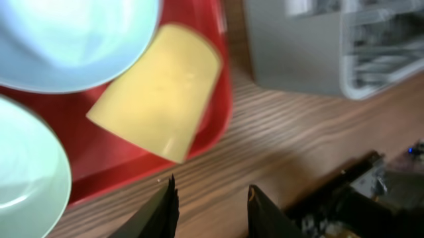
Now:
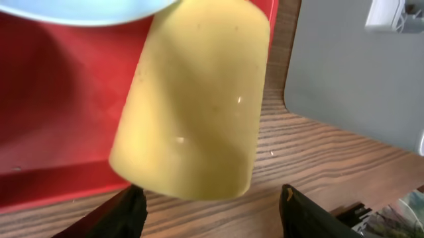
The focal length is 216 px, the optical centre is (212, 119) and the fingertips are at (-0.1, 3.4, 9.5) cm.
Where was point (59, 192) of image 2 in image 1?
[112, 183]
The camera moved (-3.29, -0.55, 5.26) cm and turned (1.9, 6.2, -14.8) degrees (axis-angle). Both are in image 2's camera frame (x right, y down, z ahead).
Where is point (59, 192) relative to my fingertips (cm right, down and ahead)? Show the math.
Match in image 1: (112, 183)
Lens distortion: small
With the camera's turn undone = (112, 183) rotated by (-1.9, -6.2, 14.8) degrees = (66, 162)
Parallax in y = 162 − 192 = -30 px
Pixels from centre = 162 − 119 = 43 px
Depth = (focal length × move down − pixels from centre × move ahead) / parallax = (216 × (-0.55) − 43 × 5.26) / (-30) = (-118.8 − 226.18) / (-30) = -344.98 / (-30) = 11.5 cm
Right of the camera = (x − centre x) × depth / focal length = (59 − 212) × 11.5 / 216 = -8.1 cm
Down from the camera = (y − centre y) × depth / focal length = (192 − 119) × 11.5 / 216 = 3.9 cm
Offset = (right, down, depth) − fingertips = (-8.1, 3.9, 11.5) − (-0.1, 3.4, 9.5) = (-8.0, 0.5, 2.0) cm
Is that point where the fingertips would close? no
